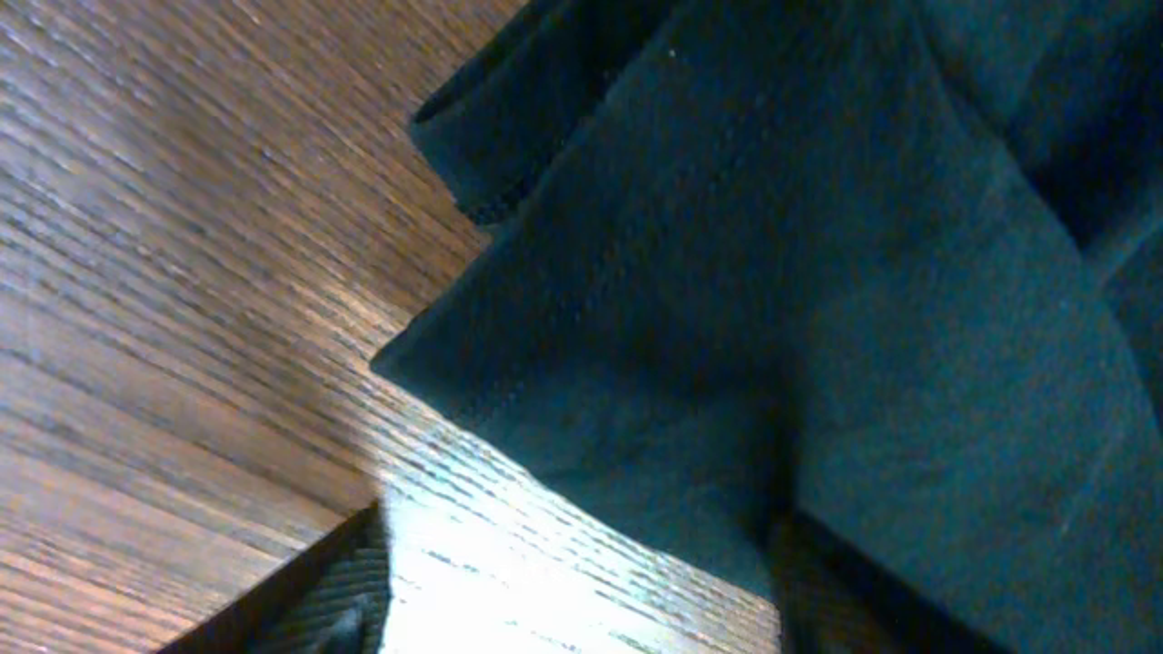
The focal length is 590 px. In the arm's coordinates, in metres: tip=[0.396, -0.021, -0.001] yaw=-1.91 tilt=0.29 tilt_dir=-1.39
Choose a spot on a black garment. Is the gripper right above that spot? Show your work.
Black garment: pixel (805, 306)
Spot straight below the gripper: (563, 502)
Gap right in the image ~ 0.032 m
Gap up in the image ~ 0.039 m
Image right, in the arm's axes = (cos(yaw), sin(yaw)) = (cos(-1.91), sin(-1.91)) = (-0.333, -0.943)
Image up, in the arm's axes = (-sin(yaw), cos(yaw)) = (0.943, -0.333)
Move = gap right * image right + gap up * image up = 0.032 * (-0.333, -0.943) + 0.039 * (0.943, -0.333) = (0.026, -0.043) m
Goal = tip + move = (0.396, -0.021) + (0.026, -0.043) = (0.422, -0.064) m
Length of the move = sqrt(0.026**2 + (-0.043)**2) = 0.050 m
Lined up (within 0.02 m)? 0.050 >= 0.02, so no
